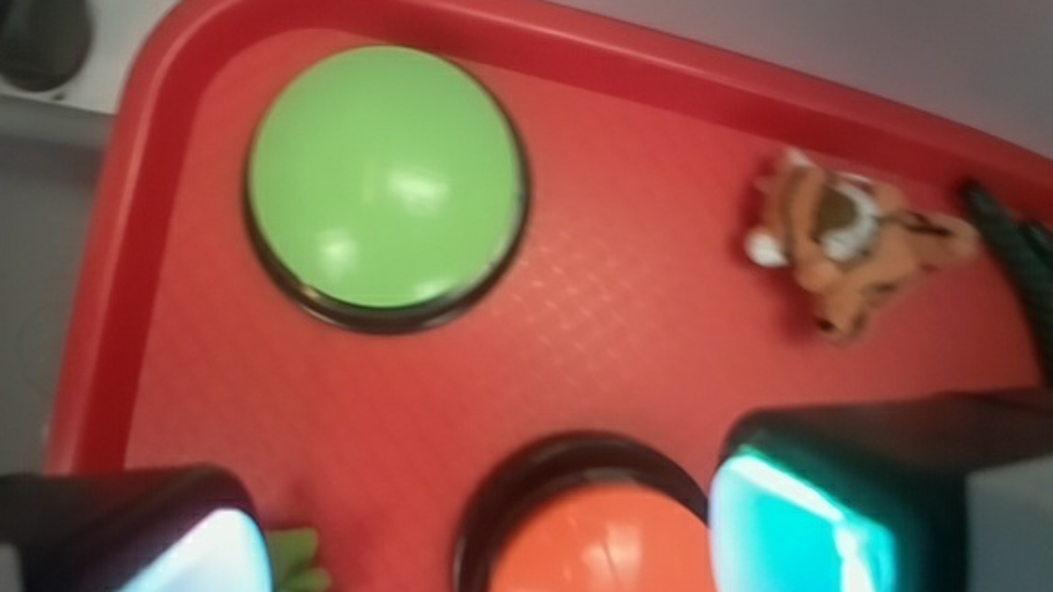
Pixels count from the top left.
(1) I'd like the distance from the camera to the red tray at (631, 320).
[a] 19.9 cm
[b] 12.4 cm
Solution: [a]
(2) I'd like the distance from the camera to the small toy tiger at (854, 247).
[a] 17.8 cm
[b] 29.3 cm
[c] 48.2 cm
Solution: [a]
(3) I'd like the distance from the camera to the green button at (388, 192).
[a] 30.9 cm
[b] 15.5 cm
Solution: [b]
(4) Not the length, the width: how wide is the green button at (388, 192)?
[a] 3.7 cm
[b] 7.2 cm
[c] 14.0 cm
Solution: [b]
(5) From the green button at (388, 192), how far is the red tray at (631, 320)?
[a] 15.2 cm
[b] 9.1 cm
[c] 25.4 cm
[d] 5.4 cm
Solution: [b]
